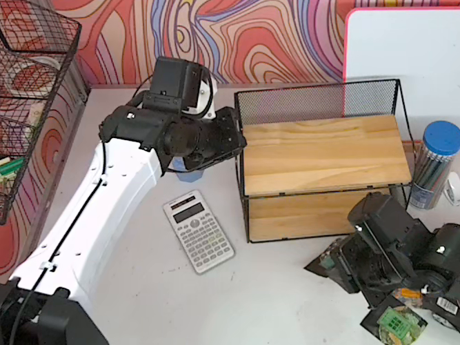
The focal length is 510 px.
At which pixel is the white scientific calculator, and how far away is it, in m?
(203, 241), 0.950 m
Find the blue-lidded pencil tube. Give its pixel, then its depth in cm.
(441, 140), 87.0 cm
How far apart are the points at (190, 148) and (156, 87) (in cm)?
9.3
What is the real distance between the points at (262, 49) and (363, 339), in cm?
66.8
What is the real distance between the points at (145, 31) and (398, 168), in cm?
65.7
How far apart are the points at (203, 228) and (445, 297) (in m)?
0.525
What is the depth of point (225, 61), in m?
1.208
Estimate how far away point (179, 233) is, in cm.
96.4
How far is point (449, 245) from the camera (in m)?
0.597
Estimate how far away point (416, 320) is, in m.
0.866
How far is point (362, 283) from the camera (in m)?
0.711
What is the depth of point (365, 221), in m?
0.631
